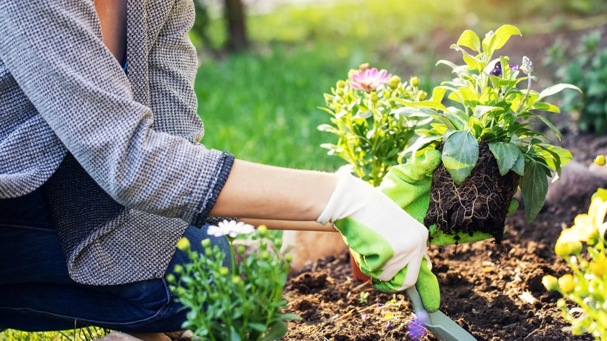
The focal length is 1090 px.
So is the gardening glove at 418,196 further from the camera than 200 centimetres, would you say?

No

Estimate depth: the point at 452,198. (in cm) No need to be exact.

117

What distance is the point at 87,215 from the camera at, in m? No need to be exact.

1.20

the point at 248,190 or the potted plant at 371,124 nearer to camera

point at 248,190

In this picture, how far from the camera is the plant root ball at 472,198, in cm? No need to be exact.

117

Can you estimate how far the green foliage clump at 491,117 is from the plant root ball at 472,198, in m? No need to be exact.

0.09

